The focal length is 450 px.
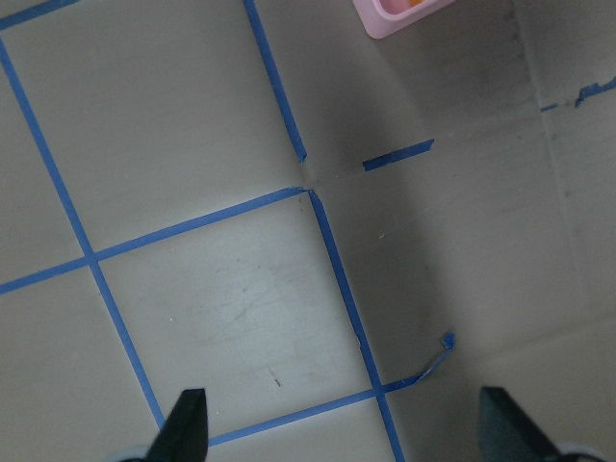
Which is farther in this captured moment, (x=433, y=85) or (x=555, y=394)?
(x=555, y=394)

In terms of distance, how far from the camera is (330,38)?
0.427 m

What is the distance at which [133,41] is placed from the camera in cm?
42.6

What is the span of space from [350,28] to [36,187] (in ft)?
1.148

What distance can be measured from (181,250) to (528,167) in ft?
1.194

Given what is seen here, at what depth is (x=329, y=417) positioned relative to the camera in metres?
0.497

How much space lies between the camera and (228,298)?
473 millimetres

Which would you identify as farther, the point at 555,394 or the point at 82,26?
the point at 555,394

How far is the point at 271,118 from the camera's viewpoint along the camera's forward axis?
440 millimetres

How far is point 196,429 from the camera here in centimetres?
13.2

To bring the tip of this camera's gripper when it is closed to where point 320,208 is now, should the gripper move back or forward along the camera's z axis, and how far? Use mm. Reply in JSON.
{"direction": "forward", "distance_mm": 296}

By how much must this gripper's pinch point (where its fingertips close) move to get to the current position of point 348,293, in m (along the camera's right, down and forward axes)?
(0.028, 0.006, 0.312)

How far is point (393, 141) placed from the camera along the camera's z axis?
1.458ft

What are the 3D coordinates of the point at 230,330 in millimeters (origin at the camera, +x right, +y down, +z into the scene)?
(-86, 105, 479)

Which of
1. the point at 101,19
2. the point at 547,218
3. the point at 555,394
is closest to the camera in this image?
the point at 101,19

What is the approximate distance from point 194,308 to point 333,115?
24.7cm

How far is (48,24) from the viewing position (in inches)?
16.66

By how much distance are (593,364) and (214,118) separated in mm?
482

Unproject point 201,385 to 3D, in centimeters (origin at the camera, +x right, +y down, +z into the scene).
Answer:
(-11.9, 16.8, 49.0)

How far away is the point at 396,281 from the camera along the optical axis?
47.0 cm

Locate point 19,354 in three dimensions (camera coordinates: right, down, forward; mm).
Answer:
(-315, 132, 482)

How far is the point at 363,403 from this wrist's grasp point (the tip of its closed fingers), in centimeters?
36.3

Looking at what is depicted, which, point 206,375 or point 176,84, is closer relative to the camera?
point 176,84

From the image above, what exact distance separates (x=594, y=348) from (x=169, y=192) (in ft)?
1.583

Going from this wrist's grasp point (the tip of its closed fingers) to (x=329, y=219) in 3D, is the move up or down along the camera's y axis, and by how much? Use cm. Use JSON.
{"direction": "up", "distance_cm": 7.1}

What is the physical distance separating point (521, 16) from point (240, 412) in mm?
497

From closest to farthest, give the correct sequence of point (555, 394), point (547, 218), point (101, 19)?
point (101, 19)
point (547, 218)
point (555, 394)
